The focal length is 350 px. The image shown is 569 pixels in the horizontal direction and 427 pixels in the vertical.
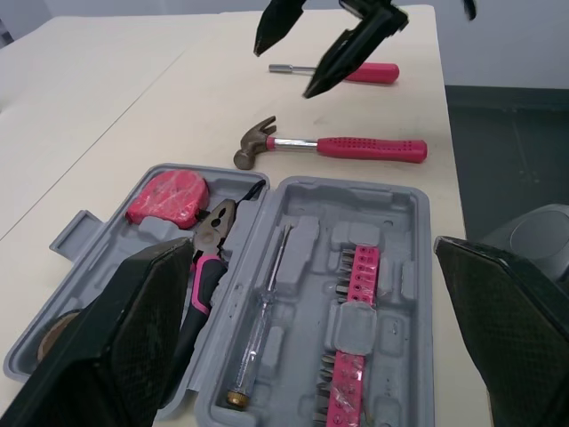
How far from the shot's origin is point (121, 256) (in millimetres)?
267

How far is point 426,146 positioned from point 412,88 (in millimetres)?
128

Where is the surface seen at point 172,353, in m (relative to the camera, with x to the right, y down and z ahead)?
(-0.028, 0.032, 0.082)

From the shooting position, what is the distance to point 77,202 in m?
0.321

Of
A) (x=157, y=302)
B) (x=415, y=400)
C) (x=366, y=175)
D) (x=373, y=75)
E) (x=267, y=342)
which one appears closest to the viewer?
(x=157, y=302)

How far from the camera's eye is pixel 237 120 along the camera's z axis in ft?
1.295

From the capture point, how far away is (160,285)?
7.4cm

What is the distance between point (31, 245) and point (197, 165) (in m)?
0.154

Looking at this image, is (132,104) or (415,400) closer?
(415,400)

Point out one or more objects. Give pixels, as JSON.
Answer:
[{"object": "red-handled screwdriver", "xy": [356, 72]}]

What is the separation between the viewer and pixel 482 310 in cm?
7.9

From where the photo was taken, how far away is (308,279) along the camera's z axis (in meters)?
0.238

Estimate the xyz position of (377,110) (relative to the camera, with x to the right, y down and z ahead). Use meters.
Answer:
(0.097, -0.117, 0.386)

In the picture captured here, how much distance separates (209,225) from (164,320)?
0.200 metres

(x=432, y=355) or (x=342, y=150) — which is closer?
(x=432, y=355)

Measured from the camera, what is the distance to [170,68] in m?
0.510

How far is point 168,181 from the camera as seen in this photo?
1.003 ft

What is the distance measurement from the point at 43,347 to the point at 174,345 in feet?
0.617
